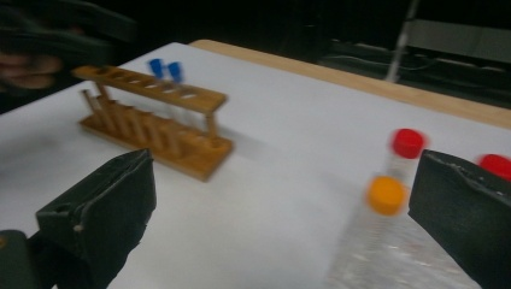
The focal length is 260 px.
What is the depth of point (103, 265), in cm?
6.1
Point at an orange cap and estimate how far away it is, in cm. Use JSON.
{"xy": [386, 194], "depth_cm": 14.3}
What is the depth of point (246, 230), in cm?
26.5
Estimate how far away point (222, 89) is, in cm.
48.2
